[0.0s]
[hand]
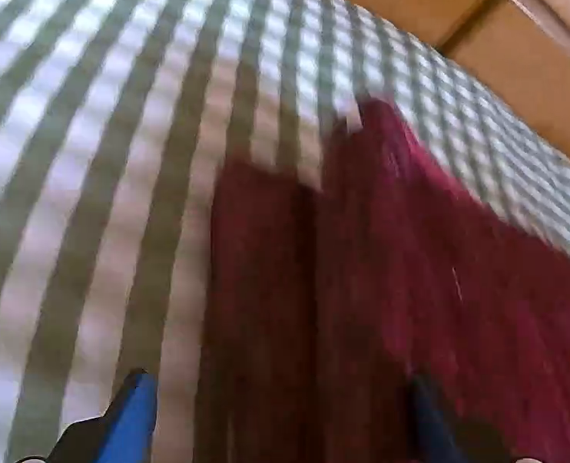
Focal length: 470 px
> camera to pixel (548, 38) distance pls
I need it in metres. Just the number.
0.444
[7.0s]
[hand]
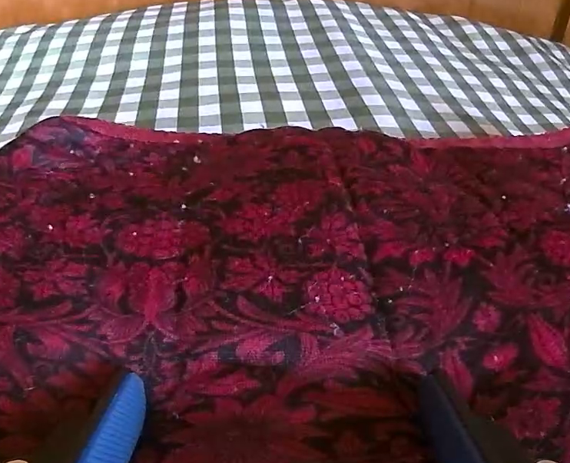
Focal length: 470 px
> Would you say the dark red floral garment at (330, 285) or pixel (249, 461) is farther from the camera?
dark red floral garment at (330, 285)
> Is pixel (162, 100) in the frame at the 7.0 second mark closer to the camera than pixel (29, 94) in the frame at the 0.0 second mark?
Nope
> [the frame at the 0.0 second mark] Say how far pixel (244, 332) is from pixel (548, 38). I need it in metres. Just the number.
0.485
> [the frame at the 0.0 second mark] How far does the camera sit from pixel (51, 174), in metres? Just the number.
0.181
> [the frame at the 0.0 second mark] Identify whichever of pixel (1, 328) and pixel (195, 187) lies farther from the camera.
pixel (195, 187)
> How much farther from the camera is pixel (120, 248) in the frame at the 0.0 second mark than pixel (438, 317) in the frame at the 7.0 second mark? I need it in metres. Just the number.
0.026
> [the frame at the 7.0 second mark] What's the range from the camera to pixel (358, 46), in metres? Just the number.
0.387
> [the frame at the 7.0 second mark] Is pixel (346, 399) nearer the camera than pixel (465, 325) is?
Yep
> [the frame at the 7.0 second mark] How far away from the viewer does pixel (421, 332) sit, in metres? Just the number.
0.148
